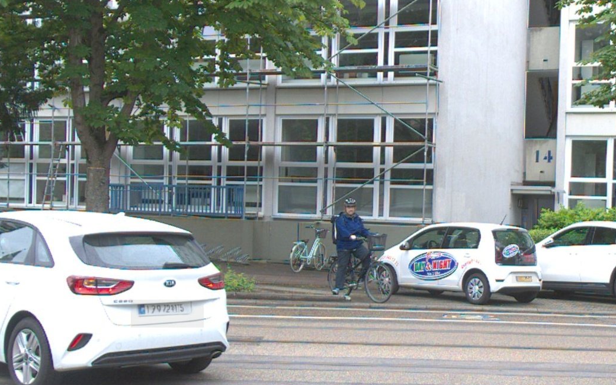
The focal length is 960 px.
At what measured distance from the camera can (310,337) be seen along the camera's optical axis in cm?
1202

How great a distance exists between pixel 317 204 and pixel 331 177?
0.87 m

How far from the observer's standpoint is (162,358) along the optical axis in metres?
7.81

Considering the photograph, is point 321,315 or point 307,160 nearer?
point 321,315

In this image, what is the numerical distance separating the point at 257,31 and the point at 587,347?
11092mm

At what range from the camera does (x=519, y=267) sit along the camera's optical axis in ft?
58.0

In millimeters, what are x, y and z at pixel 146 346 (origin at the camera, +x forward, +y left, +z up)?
(7711, 1276, -1170)

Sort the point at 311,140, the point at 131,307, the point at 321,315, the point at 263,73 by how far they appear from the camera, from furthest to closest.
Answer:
the point at 311,140, the point at 263,73, the point at 321,315, the point at 131,307

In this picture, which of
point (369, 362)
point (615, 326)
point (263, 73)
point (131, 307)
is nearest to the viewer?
point (131, 307)

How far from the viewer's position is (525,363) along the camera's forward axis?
1015 centimetres

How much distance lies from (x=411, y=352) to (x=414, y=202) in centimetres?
1660

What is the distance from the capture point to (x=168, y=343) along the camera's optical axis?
7.82 m

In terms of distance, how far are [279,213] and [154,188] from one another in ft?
12.4

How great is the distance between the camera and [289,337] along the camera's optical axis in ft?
39.3

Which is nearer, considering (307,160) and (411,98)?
(411,98)

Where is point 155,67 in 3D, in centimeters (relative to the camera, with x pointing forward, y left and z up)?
(1967, 302, 237)

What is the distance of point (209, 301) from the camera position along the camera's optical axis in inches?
321

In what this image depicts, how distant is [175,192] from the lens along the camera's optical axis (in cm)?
3067

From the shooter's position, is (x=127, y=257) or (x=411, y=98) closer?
(x=127, y=257)

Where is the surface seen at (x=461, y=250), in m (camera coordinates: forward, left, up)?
(18.07, -2.93, -1.05)

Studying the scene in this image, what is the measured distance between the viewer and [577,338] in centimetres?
1226

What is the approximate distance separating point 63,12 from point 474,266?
30.4 ft

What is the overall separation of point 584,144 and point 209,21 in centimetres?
1770
